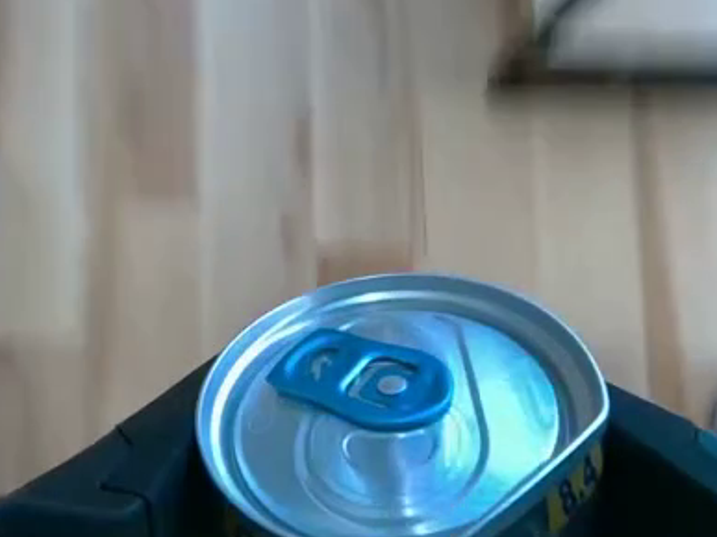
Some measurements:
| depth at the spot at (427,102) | 10 inches. |
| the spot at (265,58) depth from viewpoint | 10 inches. |
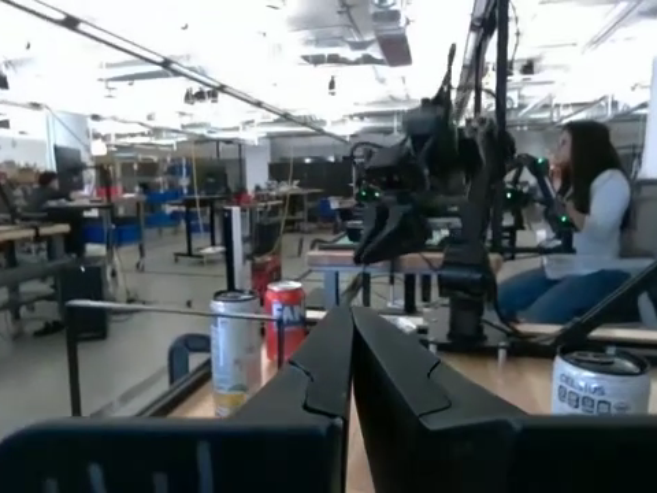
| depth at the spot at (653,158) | 159 inches. |
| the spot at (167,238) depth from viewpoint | 229 inches. |
